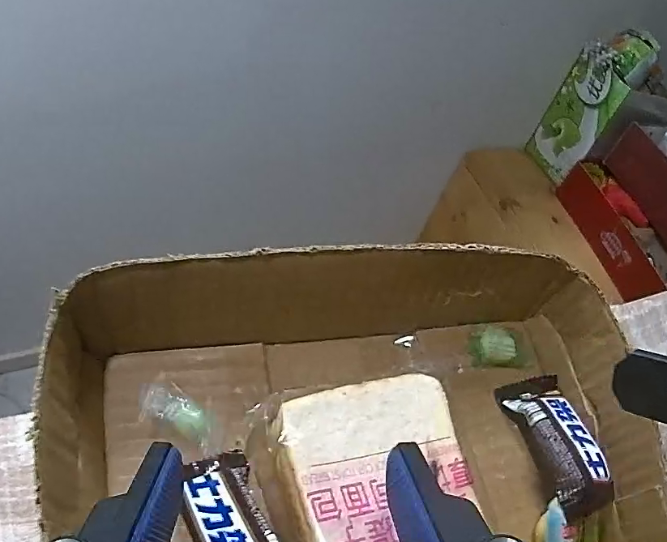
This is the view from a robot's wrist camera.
Given 7 cm, is the open brown cardboard box at pixel 68,354 nearer the camera than that? Return a boolean.
false
Along the viewing direction, how far away is the surface at 416,271 in centimeters? Roughly is fine. Digits only.
23
Estimate the distance that separates the surface at 494,30 and the surface at 157,108. (Unit: centimeters) Roughly is fine. Digits only.
46
